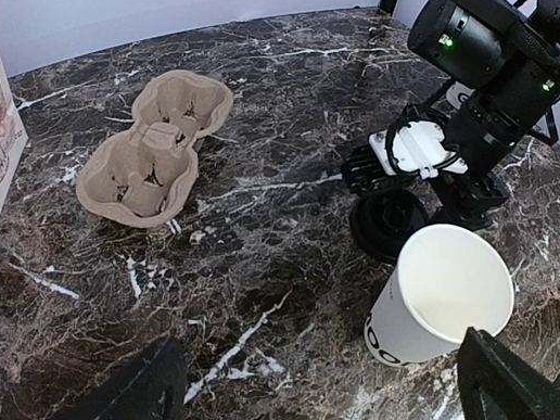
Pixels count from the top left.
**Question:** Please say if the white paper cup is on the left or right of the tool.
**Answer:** right

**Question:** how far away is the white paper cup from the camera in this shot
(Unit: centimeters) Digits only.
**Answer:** 25.6

